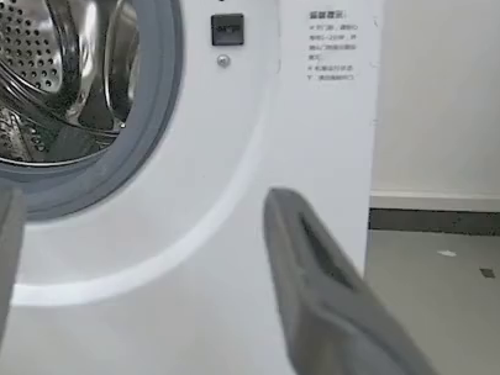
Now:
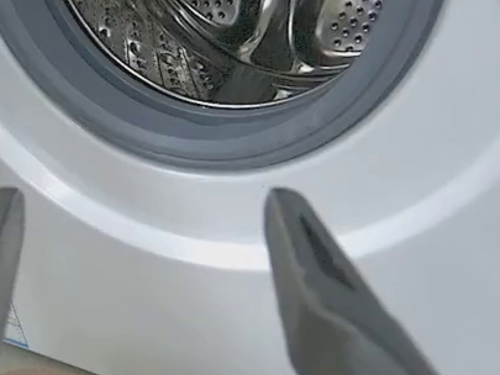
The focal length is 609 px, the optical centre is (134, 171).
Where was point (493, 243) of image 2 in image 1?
[246, 256]
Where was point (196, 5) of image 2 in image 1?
[25, 76]
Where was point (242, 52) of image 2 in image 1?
[70, 115]
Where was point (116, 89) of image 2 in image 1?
out of view
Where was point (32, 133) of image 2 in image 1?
out of view
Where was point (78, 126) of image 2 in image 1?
out of view
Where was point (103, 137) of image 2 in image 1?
out of view
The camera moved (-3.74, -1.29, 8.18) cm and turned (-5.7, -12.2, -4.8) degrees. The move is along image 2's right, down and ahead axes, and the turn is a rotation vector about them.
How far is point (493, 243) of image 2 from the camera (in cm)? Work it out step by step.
Same point in image 1: (246, 256)
Lens distortion: small
With the camera's turn undone = (246, 256) rotated by (5.7, 12.2, 4.8) degrees = (380, 213)
Parallax in x = 380 - 493 = -113 px
Pixels from centre = 380 - 134 = 246 px
Depth = (focal length * move right - pixels from centre * move ahead) / parallax = (609 * (-3.74) - 246 * 8.18) / (-113) = (-2277.66 - 2012.28) / (-113) = -4289.94 / (-113) = 38.0 cm
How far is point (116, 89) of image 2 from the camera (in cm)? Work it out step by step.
Same point in image 1: out of view, so can't triangulate
Depth by eye ~ 53.3 cm
